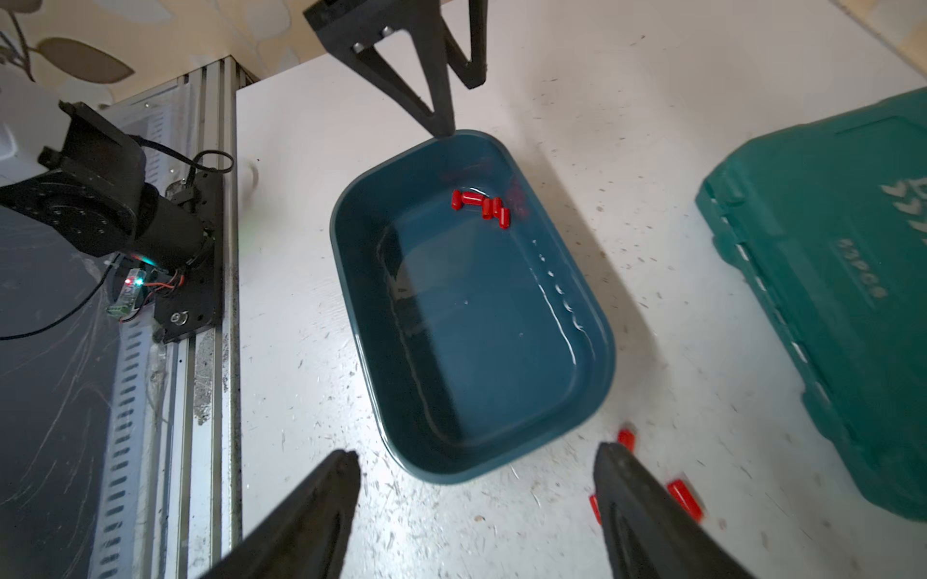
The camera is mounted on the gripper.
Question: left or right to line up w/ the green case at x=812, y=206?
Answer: Relative to my fingers, the green case at x=812, y=206 is on my right.

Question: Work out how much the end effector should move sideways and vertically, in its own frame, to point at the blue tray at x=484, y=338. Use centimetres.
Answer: The alignment correction needed for the blue tray at x=484, y=338 in the tool frame is 1.1 cm right and 8.0 cm down.

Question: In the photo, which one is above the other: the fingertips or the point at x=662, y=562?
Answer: The fingertips appear above the point at x=662, y=562 in the photo.

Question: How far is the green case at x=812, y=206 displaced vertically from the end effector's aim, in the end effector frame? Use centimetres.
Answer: In the wrist view, the vertical jog that puts the tool tip in line with the green case at x=812, y=206 is 3.3 cm up.

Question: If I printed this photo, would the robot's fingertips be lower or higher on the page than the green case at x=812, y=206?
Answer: The robot's fingertips are lower in the photo.

